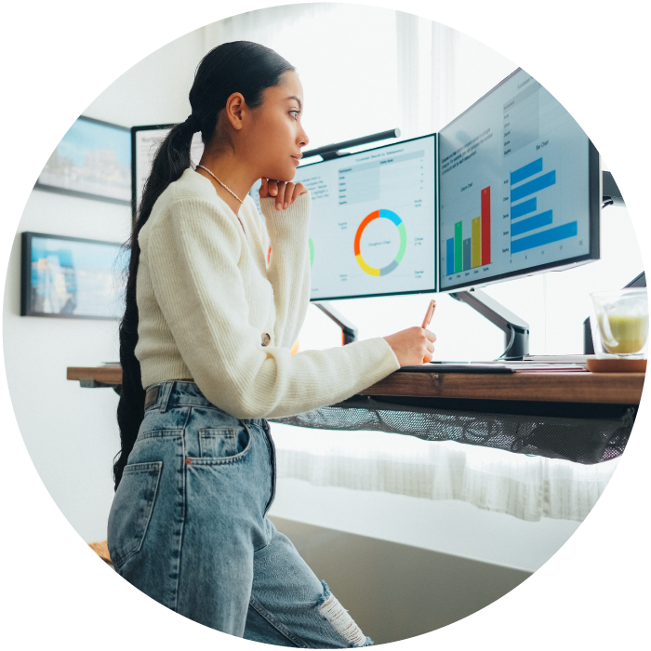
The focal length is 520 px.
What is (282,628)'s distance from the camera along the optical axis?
788mm

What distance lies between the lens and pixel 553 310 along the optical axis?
4.72ft

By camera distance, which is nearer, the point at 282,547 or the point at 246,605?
the point at 246,605

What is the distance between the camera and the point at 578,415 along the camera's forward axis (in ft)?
2.26

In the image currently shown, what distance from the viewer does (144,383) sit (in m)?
0.70

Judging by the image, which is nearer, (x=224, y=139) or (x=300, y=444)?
(x=224, y=139)

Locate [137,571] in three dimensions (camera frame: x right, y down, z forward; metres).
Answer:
(-0.22, 0.29, 0.62)

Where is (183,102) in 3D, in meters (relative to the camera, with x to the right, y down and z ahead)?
(-0.65, -1.02, 2.38)

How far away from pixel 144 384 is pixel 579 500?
3.57 feet

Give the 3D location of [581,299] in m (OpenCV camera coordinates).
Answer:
(0.69, -0.07, 1.40)

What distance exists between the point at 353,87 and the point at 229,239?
57.1 inches

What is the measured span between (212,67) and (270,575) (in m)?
0.80

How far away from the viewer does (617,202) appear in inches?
33.3

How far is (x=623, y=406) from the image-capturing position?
63cm

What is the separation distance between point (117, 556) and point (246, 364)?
285 millimetres

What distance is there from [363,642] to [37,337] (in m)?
1.73

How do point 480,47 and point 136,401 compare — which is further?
point 480,47

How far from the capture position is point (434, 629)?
1341mm

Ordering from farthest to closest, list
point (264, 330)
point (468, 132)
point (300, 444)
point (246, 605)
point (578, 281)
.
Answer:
point (300, 444), point (578, 281), point (468, 132), point (264, 330), point (246, 605)

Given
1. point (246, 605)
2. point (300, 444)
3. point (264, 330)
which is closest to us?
point (246, 605)

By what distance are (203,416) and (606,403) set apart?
47cm

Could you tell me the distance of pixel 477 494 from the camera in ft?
4.64

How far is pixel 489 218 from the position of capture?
1.02 meters
